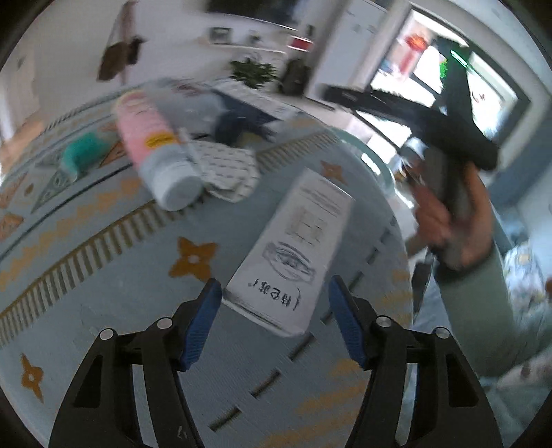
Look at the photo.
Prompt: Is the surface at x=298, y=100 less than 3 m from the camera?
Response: yes

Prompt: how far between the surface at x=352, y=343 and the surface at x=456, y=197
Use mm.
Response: Straight line: 166 mm.

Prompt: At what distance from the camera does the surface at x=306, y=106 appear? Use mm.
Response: Roughly 2244 mm.

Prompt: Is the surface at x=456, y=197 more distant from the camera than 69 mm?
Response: yes

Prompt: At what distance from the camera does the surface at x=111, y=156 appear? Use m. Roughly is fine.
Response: It's 0.15 m away.

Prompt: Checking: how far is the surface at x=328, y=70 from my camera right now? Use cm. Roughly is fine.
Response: Estimated at 203 cm.

